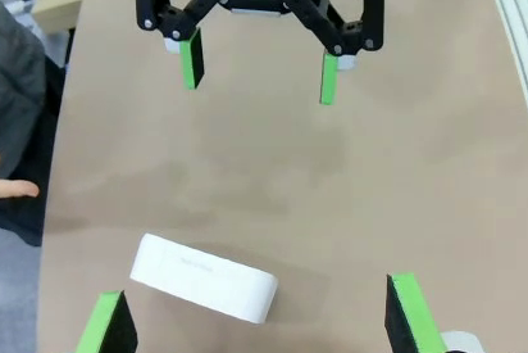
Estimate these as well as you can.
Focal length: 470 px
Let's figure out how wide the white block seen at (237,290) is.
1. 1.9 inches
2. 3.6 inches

1.

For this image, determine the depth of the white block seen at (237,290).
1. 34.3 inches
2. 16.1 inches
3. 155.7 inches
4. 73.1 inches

2.

